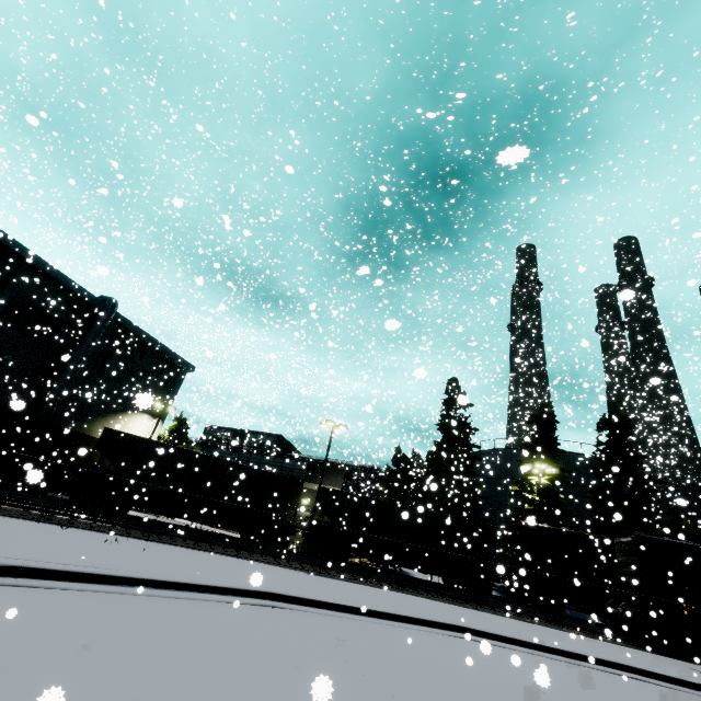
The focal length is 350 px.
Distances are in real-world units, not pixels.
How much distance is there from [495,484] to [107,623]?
37512 millimetres

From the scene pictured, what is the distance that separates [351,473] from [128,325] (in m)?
26.0

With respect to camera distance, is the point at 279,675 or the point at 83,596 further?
the point at 83,596

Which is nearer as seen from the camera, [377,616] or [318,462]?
[377,616]

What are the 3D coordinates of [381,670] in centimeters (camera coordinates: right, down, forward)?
(57, 588, 643)

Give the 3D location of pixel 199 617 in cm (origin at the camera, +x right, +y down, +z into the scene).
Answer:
(-303, 537, 706)

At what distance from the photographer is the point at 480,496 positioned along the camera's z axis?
112 feet

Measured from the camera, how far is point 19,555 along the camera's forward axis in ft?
23.5

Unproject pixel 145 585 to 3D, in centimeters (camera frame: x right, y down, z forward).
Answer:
(-467, 534, 797)

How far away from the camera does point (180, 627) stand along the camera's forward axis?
6254mm

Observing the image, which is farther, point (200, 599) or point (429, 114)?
point (200, 599)

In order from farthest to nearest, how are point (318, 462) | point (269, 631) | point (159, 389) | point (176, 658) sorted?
point (159, 389)
point (318, 462)
point (269, 631)
point (176, 658)

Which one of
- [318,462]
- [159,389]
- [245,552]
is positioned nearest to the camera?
[245,552]

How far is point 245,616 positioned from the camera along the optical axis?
7867 mm

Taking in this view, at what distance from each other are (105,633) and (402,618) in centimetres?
876

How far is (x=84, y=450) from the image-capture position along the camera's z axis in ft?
25.2

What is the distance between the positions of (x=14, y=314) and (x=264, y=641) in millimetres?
32337

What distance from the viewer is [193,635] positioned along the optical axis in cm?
600

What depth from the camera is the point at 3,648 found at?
4.19 metres

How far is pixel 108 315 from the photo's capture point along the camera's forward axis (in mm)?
31266

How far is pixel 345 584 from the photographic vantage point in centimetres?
1460

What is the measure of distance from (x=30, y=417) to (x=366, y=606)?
102 ft

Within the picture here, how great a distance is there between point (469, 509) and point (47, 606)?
1422 inches
